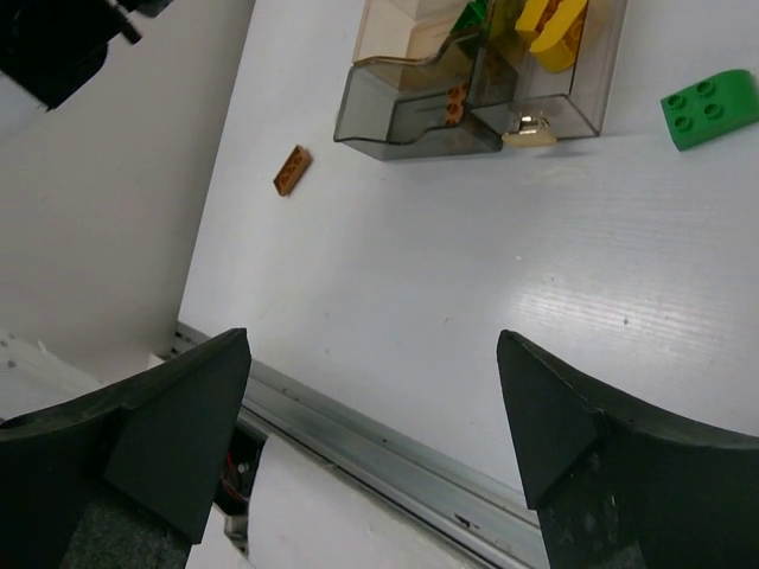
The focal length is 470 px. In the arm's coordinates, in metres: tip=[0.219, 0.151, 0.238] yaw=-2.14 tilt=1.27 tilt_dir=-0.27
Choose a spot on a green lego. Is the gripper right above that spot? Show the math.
Green lego: at (718, 106)
Where the gripper would land: (618, 378)
Gap right in the image ≈ 0.084 m
Gap up in the image ≈ 0.153 m
Image right, in the arm's axes = (cos(yaw), sin(yaw)) = (cos(-2.14), sin(-2.14)) = (-0.539, -0.842)
Image up, in the arm's axes = (-sin(yaw), cos(yaw)) = (0.842, -0.539)
Move = gap right · image right + gap up · image up = 0.084 · (-0.539, -0.842) + 0.153 · (0.842, -0.539) = (0.084, -0.153) m
Target = tip + move = (0.219, 0.151) + (0.084, -0.153) = (0.303, -0.002) m
Distance to move = √(0.084² + (-0.153)²) = 0.175 m
Lined up (within 0.02 m)? 0.175 ≥ 0.02, so no
